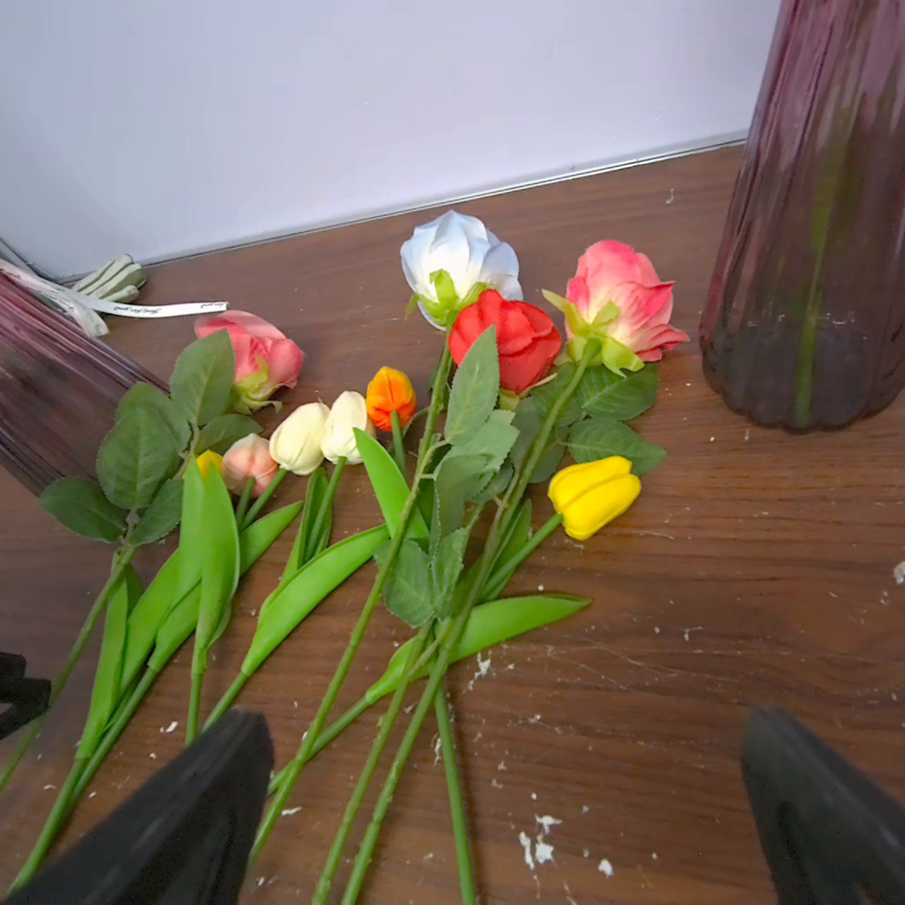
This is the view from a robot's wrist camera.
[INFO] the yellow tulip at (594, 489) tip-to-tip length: 1.7 inches.
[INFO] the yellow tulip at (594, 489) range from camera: 10.1 inches.
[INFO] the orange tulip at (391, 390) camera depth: 13.5 inches.
